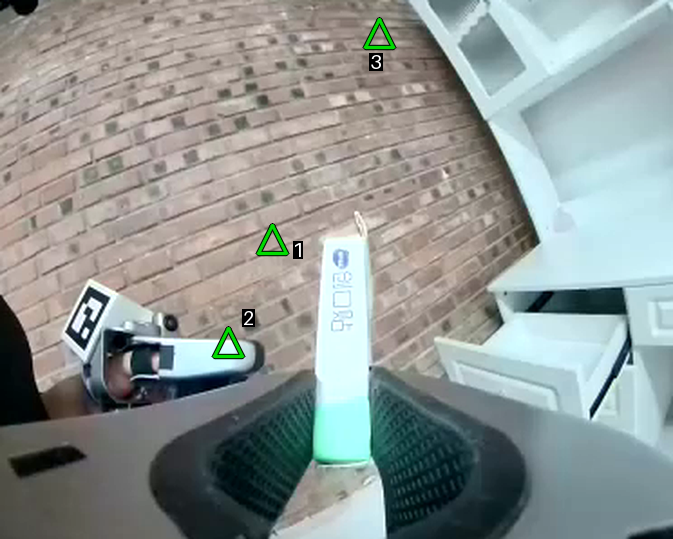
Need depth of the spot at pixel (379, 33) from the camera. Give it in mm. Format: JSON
{"estimate_mm": 884}
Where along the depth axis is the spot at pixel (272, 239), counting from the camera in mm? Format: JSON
{"estimate_mm": 714}
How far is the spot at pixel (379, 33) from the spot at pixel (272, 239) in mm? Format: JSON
{"estimate_mm": 981}
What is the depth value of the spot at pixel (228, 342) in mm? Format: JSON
{"estimate_mm": 199}
